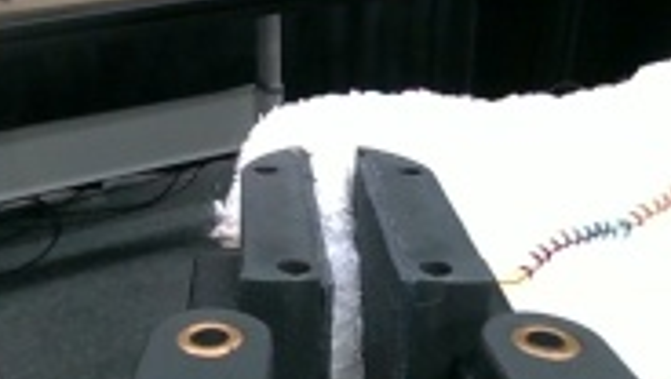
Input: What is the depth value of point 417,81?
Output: 260.0 centimetres.
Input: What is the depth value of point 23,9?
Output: 101.3 centimetres.
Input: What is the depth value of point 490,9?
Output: 142.2 centimetres.
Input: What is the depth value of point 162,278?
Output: 176.9 centimetres.
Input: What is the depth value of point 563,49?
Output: 142.1 centimetres.
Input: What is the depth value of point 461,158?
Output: 11.9 centimetres.
